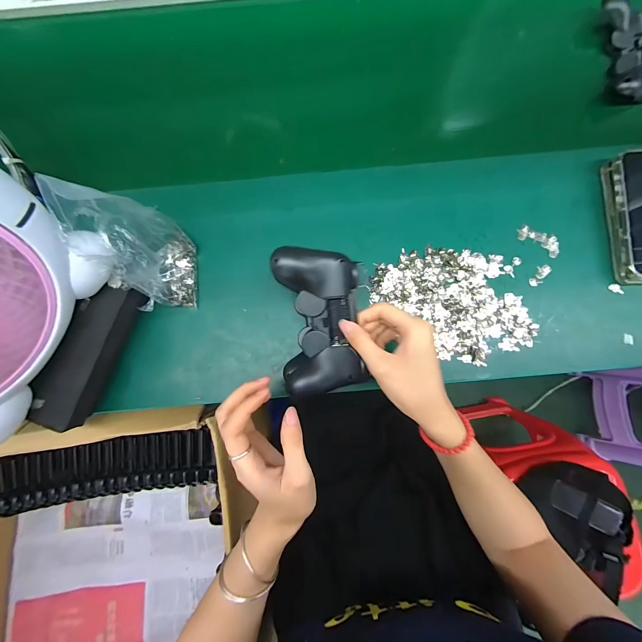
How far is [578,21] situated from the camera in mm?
569

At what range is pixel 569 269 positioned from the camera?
39.0 centimetres

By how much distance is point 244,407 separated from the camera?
0.810 feet

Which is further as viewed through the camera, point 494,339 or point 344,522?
point 344,522

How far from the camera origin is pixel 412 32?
70.9 centimetres

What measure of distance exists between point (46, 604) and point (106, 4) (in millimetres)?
1035

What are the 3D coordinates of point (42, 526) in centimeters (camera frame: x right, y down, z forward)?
(-54.4, 40.0, 59.5)

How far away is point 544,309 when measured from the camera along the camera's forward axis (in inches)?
15.21

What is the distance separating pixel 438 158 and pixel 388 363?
2.711 feet

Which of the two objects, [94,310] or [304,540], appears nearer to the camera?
[94,310]

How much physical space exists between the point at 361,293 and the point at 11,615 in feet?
2.866

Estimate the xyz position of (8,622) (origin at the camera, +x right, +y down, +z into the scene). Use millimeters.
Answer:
(-577, 555, 562)

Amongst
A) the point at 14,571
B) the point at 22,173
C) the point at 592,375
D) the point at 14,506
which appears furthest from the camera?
the point at 592,375

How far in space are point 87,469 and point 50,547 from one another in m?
0.210

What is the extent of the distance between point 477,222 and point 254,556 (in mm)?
457

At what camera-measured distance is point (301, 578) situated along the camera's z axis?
16.83 inches

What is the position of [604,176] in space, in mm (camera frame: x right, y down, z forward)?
(371, -189, 399)

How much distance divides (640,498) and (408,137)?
4.801 feet

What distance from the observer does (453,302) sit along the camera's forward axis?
0.385 meters

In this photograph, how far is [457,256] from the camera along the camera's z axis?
15.54 inches

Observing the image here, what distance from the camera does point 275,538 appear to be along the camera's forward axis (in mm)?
283

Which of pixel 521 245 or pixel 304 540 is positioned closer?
pixel 521 245

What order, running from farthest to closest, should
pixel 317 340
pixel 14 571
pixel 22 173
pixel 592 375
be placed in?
pixel 592 375
pixel 14 571
pixel 22 173
pixel 317 340
